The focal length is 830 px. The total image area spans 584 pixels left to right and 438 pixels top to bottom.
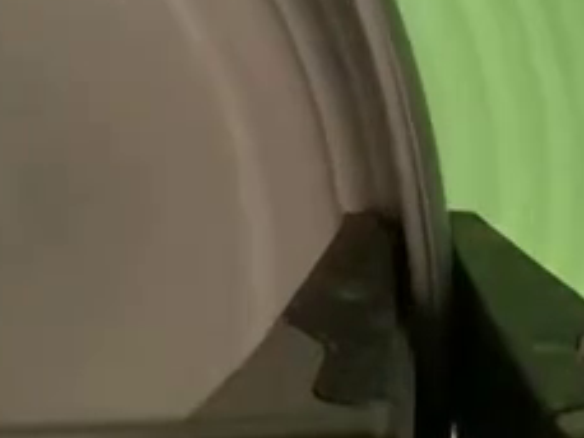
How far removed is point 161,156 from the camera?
0.448 ft

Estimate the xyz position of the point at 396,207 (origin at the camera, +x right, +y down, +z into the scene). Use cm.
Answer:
(1.3, -0.2, 10.5)

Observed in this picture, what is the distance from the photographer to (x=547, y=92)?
14.5 centimetres

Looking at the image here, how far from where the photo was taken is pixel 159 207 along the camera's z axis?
0.14 m

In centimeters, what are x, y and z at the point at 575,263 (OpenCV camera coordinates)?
(5.2, 0.8, 15.0)

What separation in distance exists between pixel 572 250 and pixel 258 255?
0.06 meters

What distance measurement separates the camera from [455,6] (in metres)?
0.15

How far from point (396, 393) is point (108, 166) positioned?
9.0 centimetres

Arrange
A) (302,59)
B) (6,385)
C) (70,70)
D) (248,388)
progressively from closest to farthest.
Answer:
1. (248,388)
2. (302,59)
3. (70,70)
4. (6,385)

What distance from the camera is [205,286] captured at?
0.456 ft

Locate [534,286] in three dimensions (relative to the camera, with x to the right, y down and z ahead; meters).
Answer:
(0.024, 0.007, 0.083)

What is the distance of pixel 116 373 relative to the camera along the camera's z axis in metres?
0.15

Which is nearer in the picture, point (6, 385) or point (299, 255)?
point (299, 255)

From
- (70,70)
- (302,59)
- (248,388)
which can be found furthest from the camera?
(70,70)

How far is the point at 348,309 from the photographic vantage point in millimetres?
78

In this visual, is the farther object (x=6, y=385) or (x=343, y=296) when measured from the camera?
(x=6, y=385)

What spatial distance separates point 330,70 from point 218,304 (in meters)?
0.04

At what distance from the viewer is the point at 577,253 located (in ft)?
0.49

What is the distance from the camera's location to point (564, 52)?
14.0 cm

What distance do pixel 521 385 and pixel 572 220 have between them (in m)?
0.09

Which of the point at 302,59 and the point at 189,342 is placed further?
the point at 189,342

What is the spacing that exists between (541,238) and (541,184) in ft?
0.03
